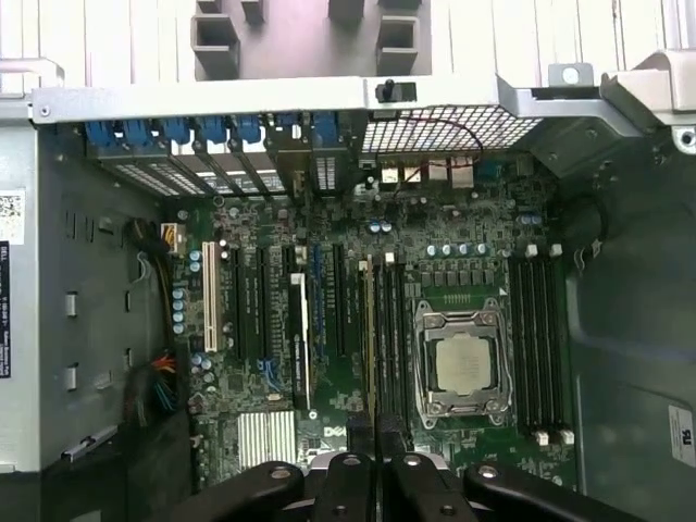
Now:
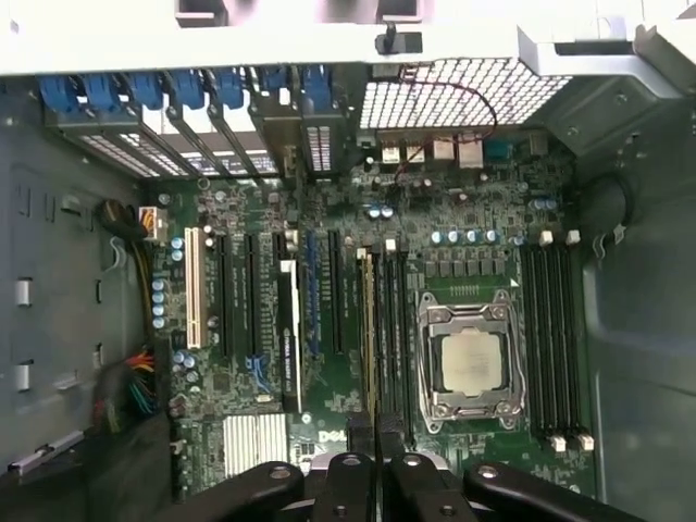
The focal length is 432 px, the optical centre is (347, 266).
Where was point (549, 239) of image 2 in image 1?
[534, 252]
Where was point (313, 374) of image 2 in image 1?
[319, 375]
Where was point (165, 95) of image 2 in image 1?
[192, 130]
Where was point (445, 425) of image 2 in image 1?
[439, 422]
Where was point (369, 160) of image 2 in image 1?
[370, 179]
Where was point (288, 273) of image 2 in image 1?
[298, 285]
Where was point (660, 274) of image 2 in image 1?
[630, 286]
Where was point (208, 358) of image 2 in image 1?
[223, 360]
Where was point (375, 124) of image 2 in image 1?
[376, 149]
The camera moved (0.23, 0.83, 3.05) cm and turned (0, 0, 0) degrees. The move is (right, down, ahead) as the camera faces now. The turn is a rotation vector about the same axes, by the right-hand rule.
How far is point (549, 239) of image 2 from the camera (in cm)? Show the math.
Same point in image 1: (534, 252)
Lens distortion: small
Corrected for the turn = (534, 252) rotated by (0, 0, 0) degrees = (534, 252)
Parallax in x = 534 - 549 = -15 px
Pixels from centre = 534 - 347 = 187 px
Depth = (focal length * move right - pixels from centre * move ahead) / parallax = (432 * 0.23 - 187 * 3.05) / (-15) = (99.36 - 570.35) / (-15) = -470.99 / (-15) = 31.4 cm
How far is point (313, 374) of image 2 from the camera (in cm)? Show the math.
Same point in image 1: (319, 375)
Lens distortion: small
Corrected for the turn = (319, 375) rotated by (0, 0, 0) degrees = (319, 375)
Parallax in x = 319 - 313 = 6 px, too small to triangulate
Depth by eye ~ 31.6 cm
